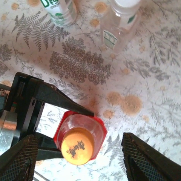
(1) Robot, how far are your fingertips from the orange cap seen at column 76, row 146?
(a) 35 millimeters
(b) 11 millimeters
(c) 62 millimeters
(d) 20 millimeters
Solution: a
